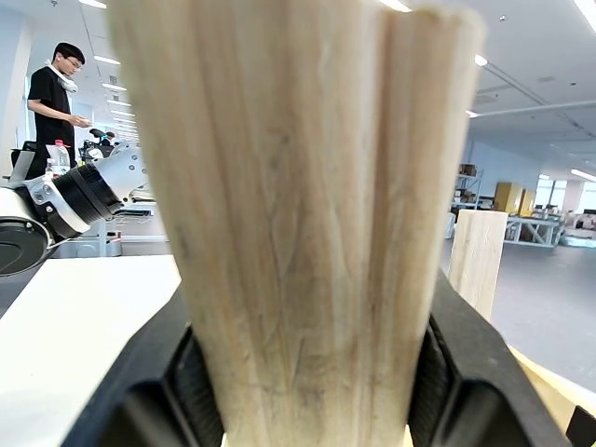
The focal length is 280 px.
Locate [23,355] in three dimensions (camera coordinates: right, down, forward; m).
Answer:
(-0.369, 0.153, 0.360)

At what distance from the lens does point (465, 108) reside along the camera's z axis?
0.043 metres

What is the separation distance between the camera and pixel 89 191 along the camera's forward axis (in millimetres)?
296

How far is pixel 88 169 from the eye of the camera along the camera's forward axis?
0.300 metres

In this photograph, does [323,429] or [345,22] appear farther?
[323,429]

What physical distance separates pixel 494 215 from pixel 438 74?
0.838 ft

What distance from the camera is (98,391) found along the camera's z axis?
46mm

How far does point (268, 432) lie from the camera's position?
0.064 m

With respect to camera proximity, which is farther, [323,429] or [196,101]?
[323,429]

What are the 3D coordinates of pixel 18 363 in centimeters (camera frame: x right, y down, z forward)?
(-36.1, 15.7, 34.4)

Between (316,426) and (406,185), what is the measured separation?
0.184 ft

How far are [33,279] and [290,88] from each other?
79.7cm

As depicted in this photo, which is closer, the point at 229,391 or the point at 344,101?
the point at 344,101

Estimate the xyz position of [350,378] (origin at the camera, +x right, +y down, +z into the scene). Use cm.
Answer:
(0.8, 3.0, 6.0)

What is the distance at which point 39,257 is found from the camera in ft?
0.924

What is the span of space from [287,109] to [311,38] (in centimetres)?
1.0

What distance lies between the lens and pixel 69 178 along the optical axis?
293 mm

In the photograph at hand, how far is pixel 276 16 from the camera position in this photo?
3.9 cm

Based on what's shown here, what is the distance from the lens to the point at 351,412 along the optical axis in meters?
0.063
